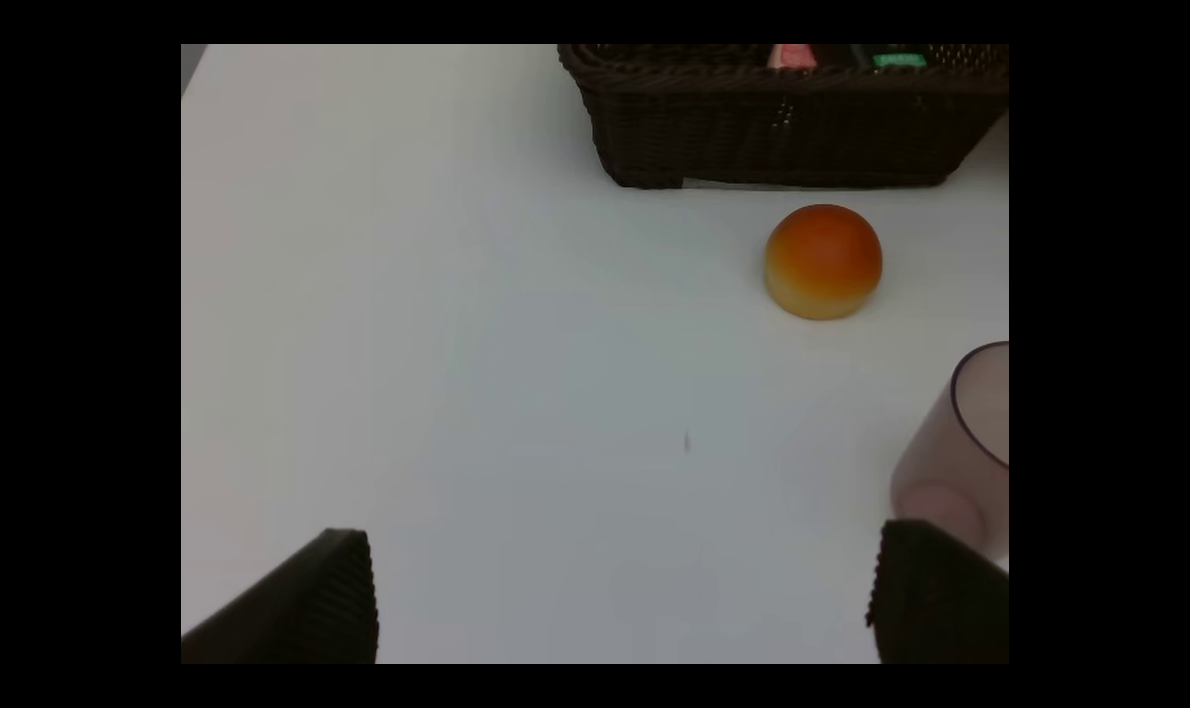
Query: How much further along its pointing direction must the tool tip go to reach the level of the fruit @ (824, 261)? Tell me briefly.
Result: Something like 32.4 centimeters.
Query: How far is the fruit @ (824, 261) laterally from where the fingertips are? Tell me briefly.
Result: 12.3 centimeters to the right, roughly.
